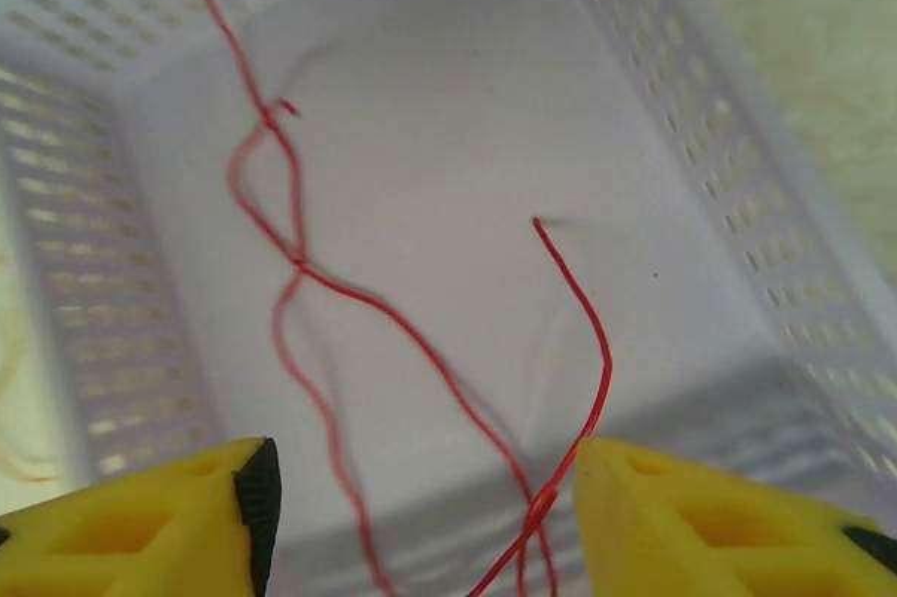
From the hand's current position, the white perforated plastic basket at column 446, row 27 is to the right.
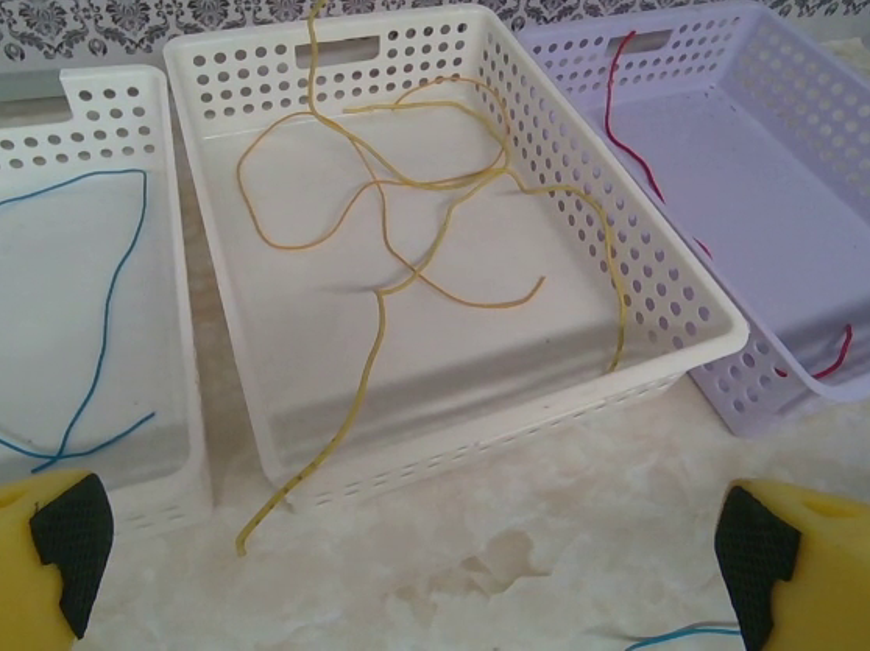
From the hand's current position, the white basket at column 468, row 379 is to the right.
